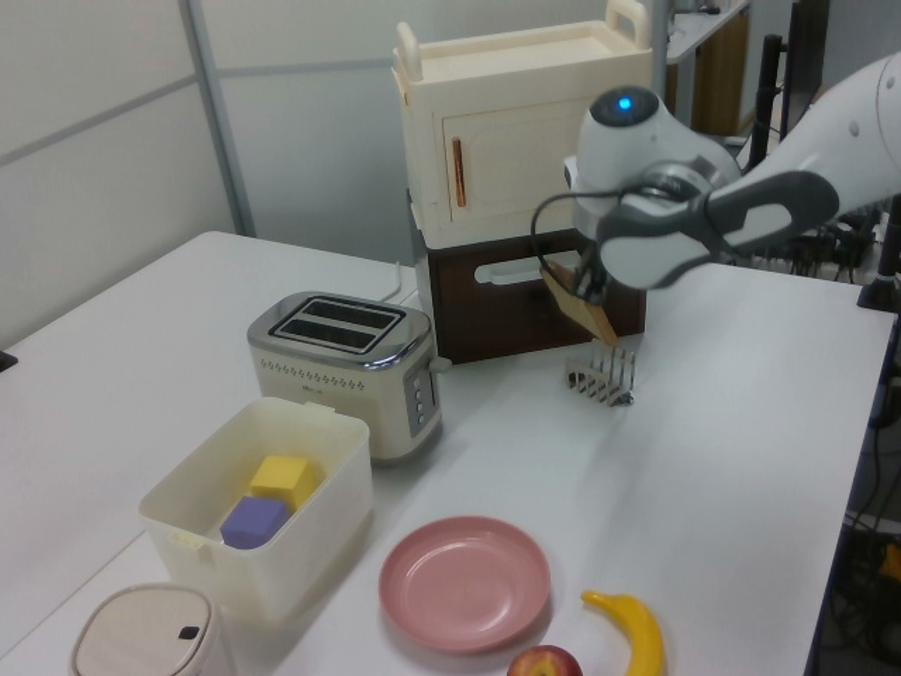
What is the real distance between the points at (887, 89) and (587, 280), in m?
0.474
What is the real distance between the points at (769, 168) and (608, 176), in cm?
21.3
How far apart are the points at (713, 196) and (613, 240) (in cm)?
11.5
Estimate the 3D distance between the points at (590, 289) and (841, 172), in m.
0.428
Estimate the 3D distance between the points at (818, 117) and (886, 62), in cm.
6.2
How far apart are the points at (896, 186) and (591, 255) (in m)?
0.404
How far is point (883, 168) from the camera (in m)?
0.683
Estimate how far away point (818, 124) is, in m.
0.708
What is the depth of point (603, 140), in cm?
88.6
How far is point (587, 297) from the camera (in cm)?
108.7
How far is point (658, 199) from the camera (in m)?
0.855
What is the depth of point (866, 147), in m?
0.681
